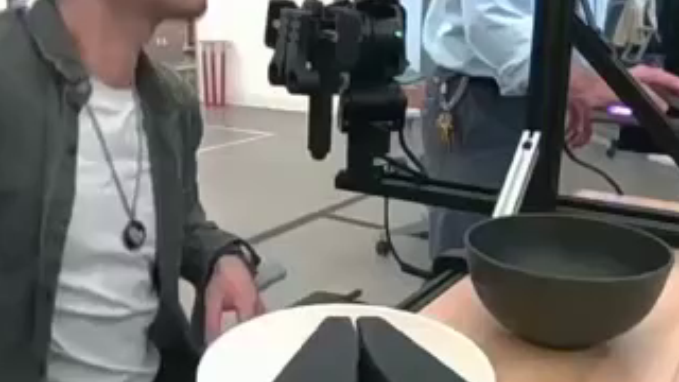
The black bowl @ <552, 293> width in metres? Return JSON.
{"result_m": 0.128}
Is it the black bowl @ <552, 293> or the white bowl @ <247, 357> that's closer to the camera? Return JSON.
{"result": "white bowl"}
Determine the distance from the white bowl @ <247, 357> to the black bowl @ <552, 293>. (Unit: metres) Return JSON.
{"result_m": 0.221}
